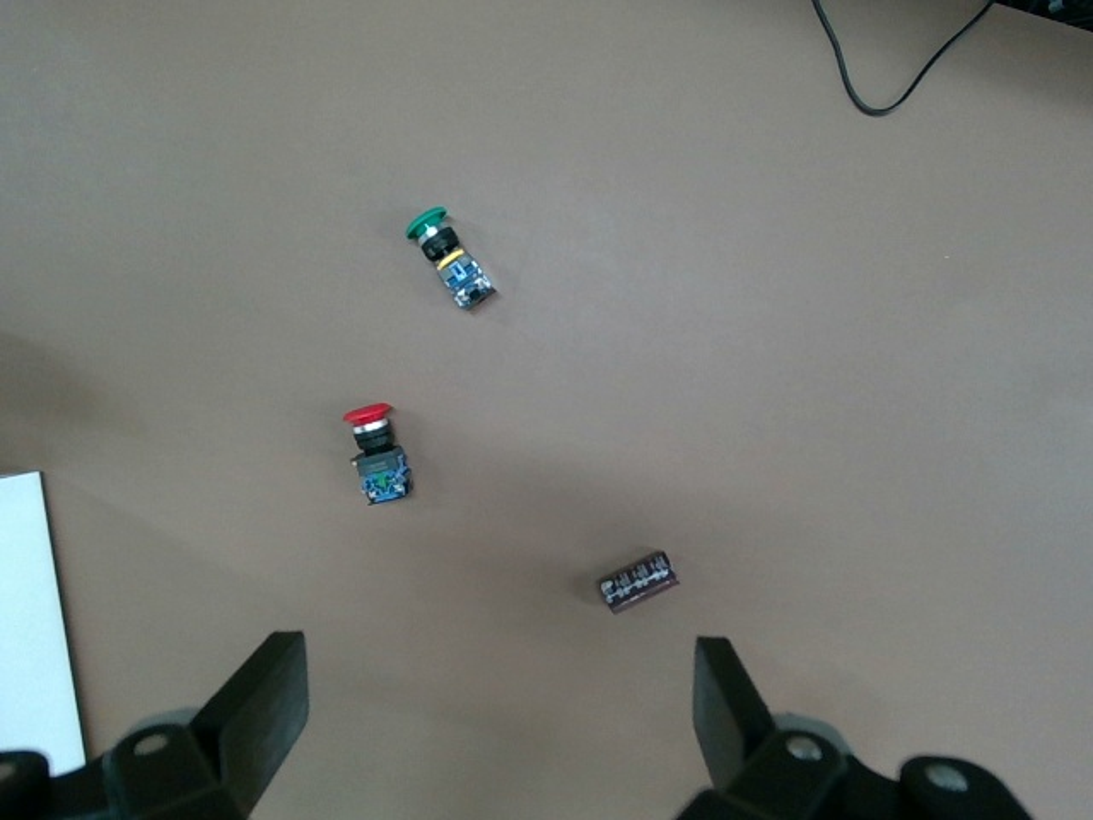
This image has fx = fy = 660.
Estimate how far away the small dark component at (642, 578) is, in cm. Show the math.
Physical size ≈ 6.1 cm
Edges: (604, 597), (670, 566)
Size in pixels = √((670 − 604)² + (597 − 566)²) = 73 px
Distance = focal length × physical size / size in pixels = 660 × 6.1 / 73 = 55.2 cm
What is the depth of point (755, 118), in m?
0.530
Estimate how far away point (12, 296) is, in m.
0.562
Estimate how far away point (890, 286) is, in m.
0.538
